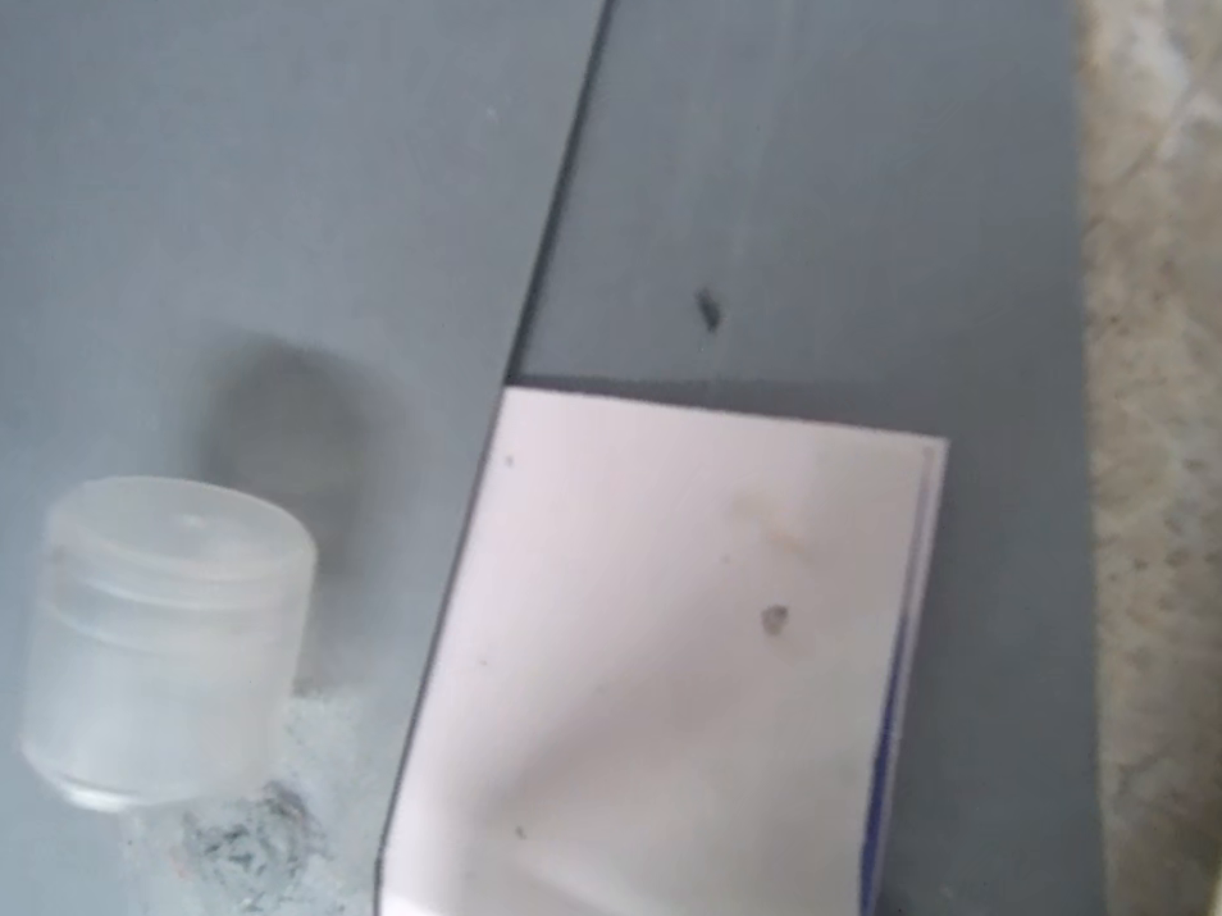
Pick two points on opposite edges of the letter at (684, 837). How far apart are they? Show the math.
Actual span ≈ 5.4 cm
Edges: (398, 789), (872, 869)
Span in the image = √((872 − 398)² + (869 − 789)²) = 481 px
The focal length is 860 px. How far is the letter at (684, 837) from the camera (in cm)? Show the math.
Distance from the camera = focal length × actual span / span in the image = 860 × 5.4 / 481 = 9.7 cm
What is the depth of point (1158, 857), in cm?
8.5
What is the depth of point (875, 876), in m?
0.092
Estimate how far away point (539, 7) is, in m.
0.084
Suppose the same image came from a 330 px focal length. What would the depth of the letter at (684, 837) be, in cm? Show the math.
Distance from the camera = focal length × actual span / span in the image = 330 × 5.4 / 481 = 3.7 cm
